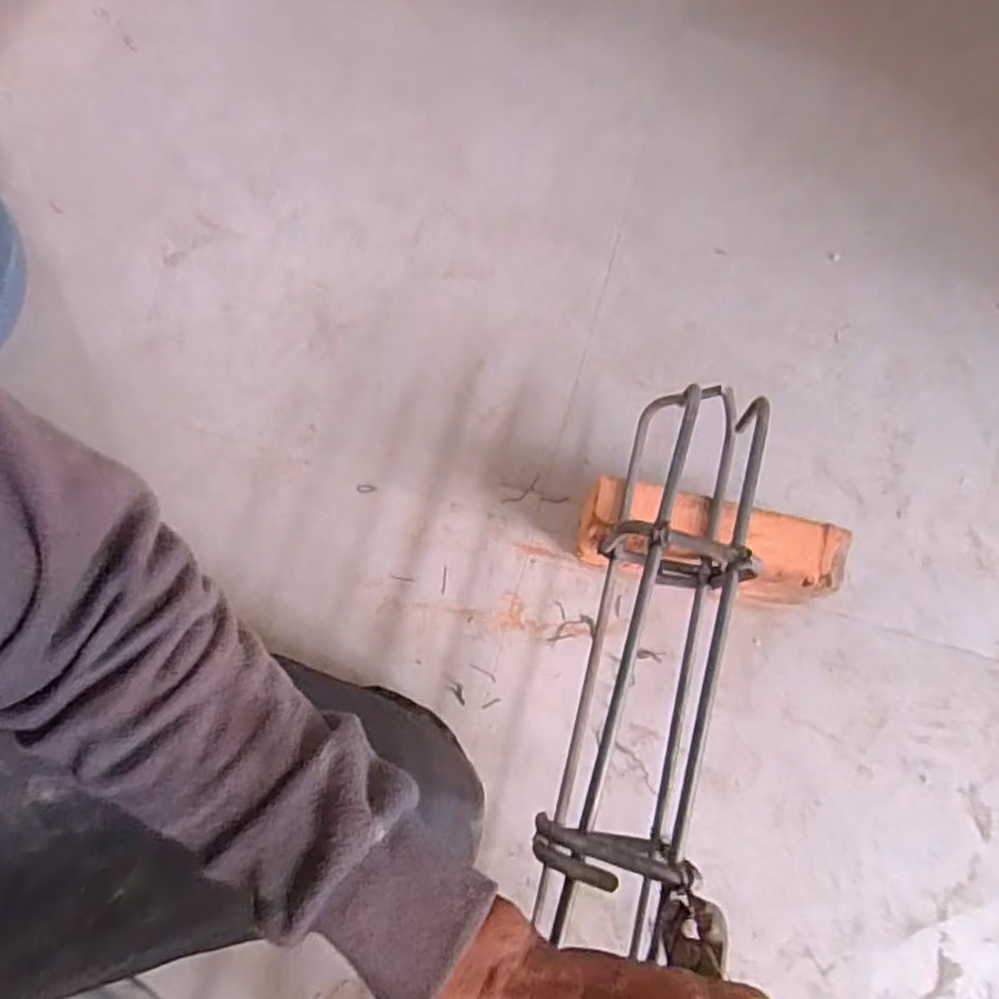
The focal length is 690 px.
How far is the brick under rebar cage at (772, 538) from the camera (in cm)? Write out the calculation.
Edges: (581, 515), (844, 573)
Real size ≈ 21.5 cm
Size in pixels = √((844 - 581)² + (573 - 515)²) = 269 px
Depth = focal length × real size / size in pixels = 690 × 21.5 / 269 = 55.1 cm
